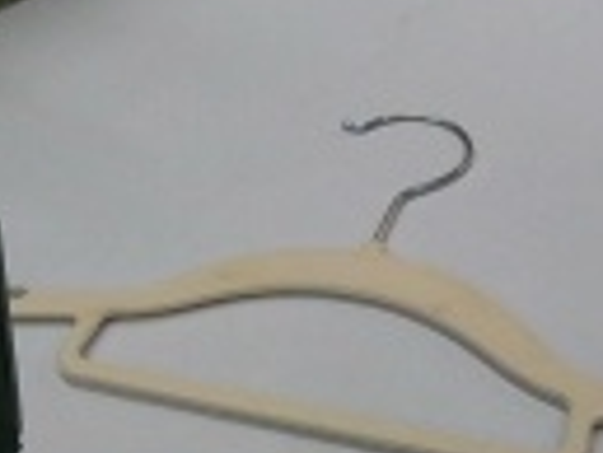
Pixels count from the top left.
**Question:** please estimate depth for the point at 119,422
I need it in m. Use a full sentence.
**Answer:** The camera's distance to the point at 119,422 comes out to 0.284 metres.

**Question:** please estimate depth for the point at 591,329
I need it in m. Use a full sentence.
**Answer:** The camera's distance to the point at 591,329 comes out to 0.289 metres.

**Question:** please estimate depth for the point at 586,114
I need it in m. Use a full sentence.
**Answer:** The camera's distance to the point at 586,114 comes out to 0.372 metres.

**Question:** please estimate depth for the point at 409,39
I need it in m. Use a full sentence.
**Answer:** The camera's distance to the point at 409,39 comes out to 0.428 metres.

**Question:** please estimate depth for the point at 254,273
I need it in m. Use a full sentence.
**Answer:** The camera's distance to the point at 254,273 comes out to 0.322 metres.

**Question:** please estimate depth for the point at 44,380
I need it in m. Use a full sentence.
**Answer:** The camera's distance to the point at 44,380 comes out to 0.298 metres.

